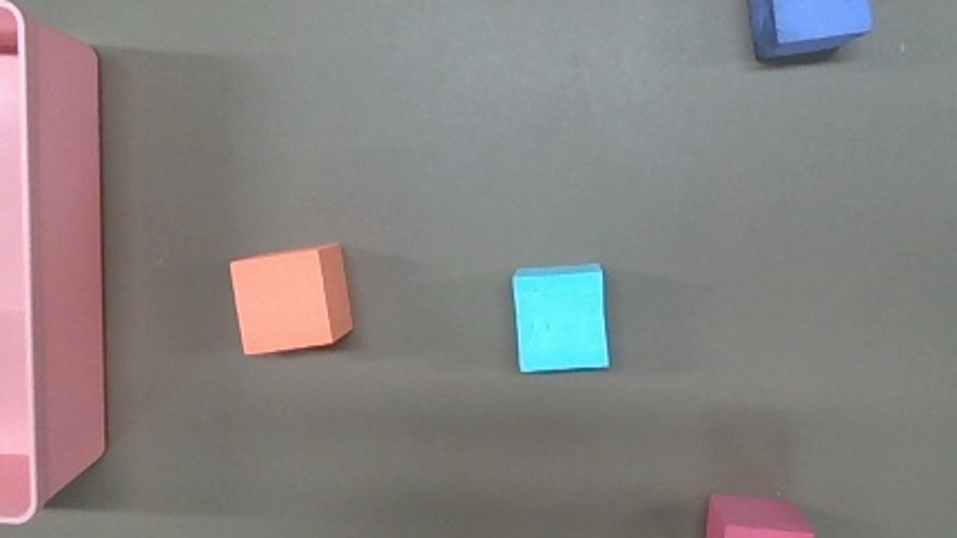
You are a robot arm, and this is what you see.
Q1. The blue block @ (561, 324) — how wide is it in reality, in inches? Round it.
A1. 2 in or so.

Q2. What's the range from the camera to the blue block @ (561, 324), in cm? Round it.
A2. Its depth is about 55 cm.

